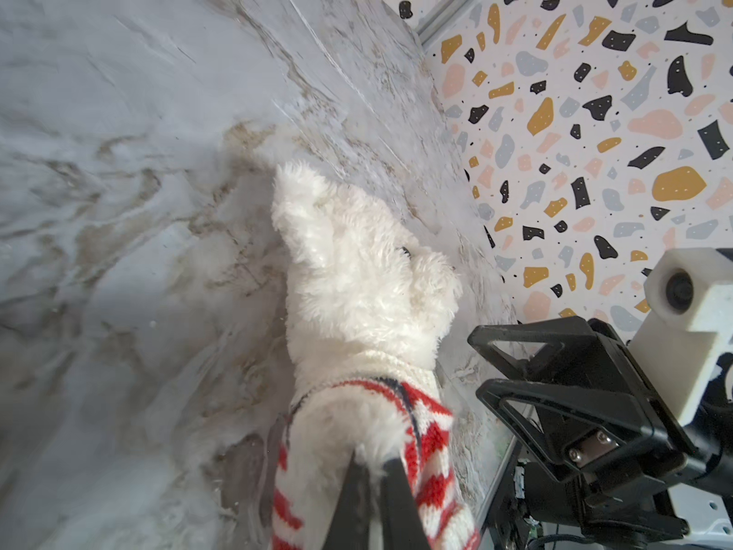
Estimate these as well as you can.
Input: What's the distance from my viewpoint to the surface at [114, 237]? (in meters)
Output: The camera is 0.161 meters from the surface at [114, 237].
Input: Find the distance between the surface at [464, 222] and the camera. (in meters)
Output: Roughly 0.542 meters.
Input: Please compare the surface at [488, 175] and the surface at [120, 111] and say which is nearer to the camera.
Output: It looks like the surface at [120, 111] is nearer.
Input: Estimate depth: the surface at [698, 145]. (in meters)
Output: The depth is 0.504 meters.
